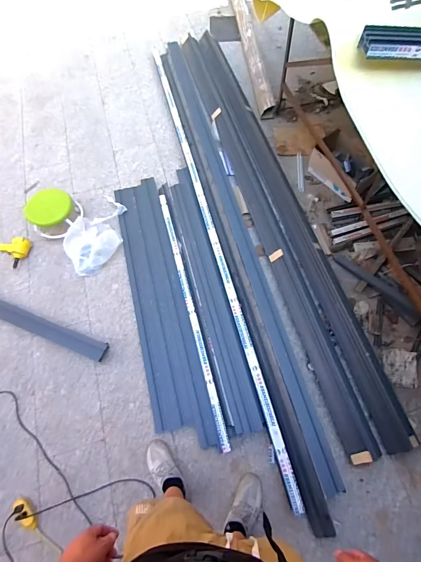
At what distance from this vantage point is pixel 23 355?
1665 millimetres

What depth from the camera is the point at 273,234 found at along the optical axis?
6.052ft

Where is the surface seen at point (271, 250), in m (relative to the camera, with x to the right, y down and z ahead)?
(0.359, -0.172, 1.821)

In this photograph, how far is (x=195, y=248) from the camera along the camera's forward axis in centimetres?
176.1

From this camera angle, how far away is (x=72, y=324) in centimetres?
173.8

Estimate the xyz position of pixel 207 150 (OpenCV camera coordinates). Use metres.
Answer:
(-0.013, -0.861, 2.138)

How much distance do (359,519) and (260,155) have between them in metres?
2.03

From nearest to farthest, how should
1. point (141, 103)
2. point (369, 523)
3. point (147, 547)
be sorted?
point (147, 547) → point (369, 523) → point (141, 103)

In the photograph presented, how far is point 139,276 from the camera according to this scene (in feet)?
5.75

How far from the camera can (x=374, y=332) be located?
1586 mm

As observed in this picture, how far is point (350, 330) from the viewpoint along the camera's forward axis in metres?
1.53

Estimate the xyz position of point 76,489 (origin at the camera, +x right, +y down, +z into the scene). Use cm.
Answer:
(-57.7, 90.4, 141.4)

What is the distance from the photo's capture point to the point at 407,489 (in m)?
1.30

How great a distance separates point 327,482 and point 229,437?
0.44 m

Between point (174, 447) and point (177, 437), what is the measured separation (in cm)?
4.5

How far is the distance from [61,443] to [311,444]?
111.8 centimetres

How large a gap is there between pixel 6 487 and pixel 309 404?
135.8 centimetres

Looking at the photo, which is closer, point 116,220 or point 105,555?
point 105,555

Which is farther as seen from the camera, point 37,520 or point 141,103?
point 141,103

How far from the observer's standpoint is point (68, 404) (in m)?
1.56

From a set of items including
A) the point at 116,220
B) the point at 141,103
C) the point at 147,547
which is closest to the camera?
the point at 147,547

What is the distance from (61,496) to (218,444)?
70.4 cm

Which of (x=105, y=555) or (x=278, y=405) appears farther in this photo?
(x=278, y=405)
